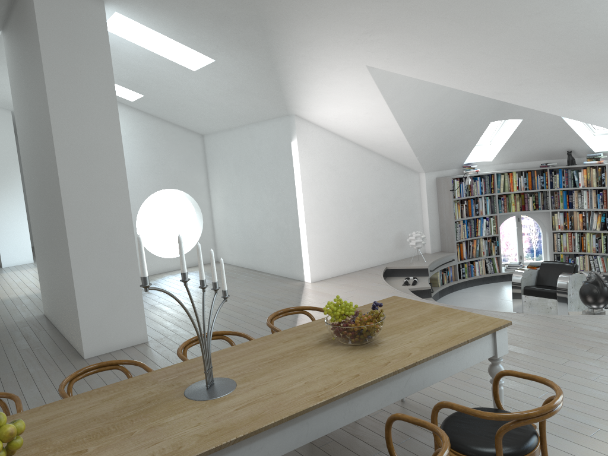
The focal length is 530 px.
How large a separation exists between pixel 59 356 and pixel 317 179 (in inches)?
171

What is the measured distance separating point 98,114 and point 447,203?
6156 mm

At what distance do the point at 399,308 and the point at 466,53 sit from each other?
265 cm

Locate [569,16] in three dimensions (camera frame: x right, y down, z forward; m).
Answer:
(2.04, -1.50, 4.04)

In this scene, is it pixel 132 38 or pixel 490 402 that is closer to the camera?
pixel 490 402

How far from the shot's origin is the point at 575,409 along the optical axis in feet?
12.0

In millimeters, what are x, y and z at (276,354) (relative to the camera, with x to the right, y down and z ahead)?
(-160, 827, 3054)

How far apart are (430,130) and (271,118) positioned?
251 centimetres

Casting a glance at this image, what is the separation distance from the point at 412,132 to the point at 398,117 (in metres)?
0.68

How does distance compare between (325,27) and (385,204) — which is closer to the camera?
(325,27)

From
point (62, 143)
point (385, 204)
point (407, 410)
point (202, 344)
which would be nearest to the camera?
point (202, 344)

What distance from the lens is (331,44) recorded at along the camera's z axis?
5451 millimetres

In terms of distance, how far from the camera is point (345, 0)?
4.58m

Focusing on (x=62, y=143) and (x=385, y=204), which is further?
(x=385, y=204)

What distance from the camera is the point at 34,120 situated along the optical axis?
6.29 m

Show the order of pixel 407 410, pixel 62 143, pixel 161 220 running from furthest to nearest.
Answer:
pixel 161 220
pixel 62 143
pixel 407 410

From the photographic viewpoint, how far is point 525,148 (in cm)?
944

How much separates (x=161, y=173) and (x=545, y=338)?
297 inches

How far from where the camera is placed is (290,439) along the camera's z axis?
2358 millimetres

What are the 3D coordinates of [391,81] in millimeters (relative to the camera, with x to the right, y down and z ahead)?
(1038, -1555, 6238)

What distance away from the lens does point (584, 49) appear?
174 inches

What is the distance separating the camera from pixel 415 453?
10.9 feet

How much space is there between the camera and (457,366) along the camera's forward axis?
3007 millimetres
